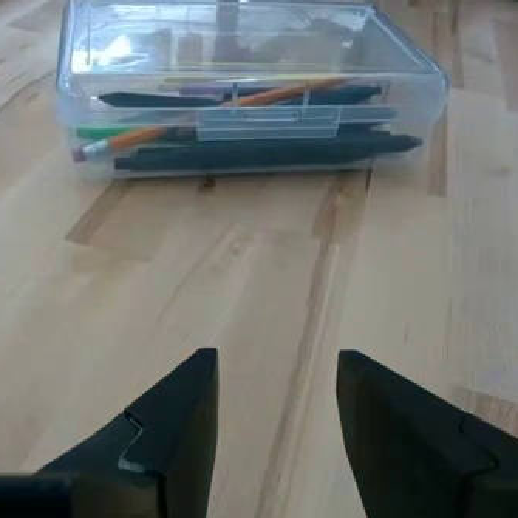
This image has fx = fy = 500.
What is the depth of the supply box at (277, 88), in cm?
24.9
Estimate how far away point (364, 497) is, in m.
0.090
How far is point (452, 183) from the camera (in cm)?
28.5
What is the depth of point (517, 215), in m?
0.269
